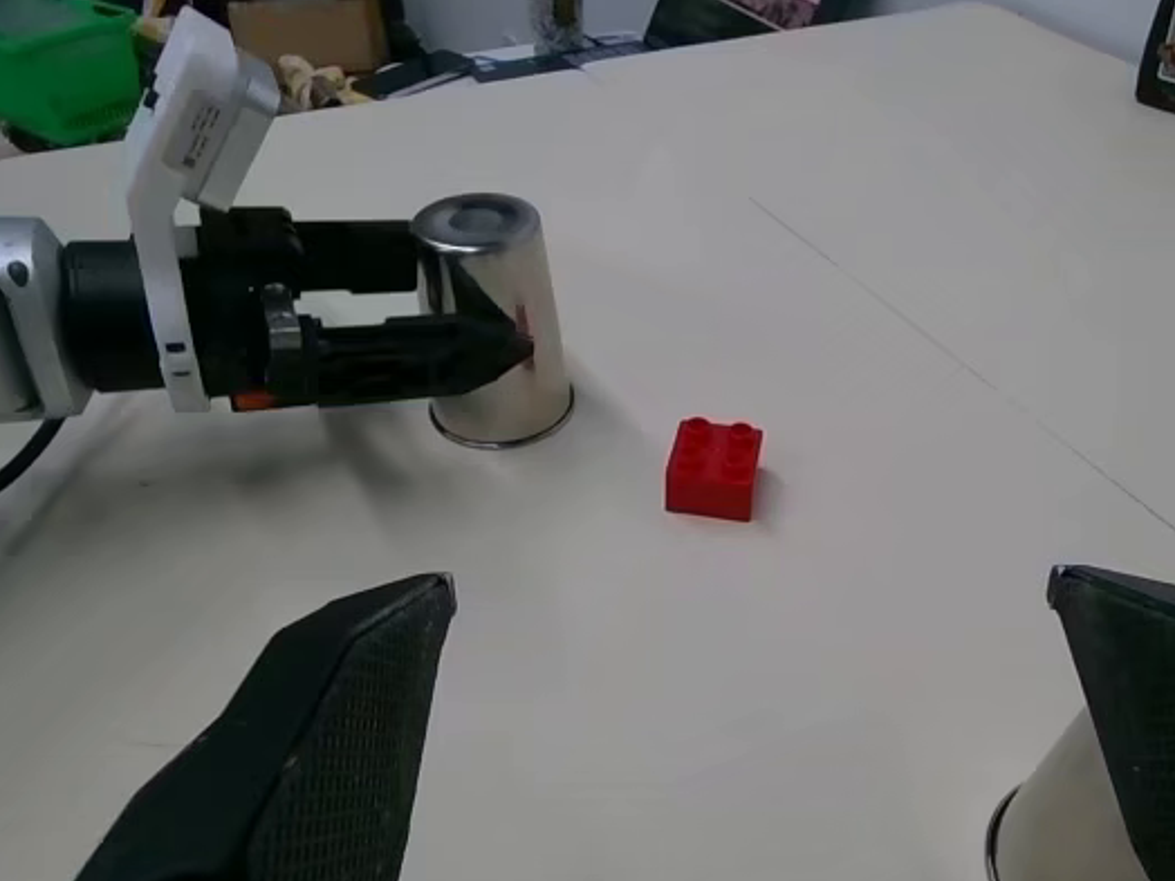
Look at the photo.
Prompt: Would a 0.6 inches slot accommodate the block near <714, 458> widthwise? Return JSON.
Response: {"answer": false}

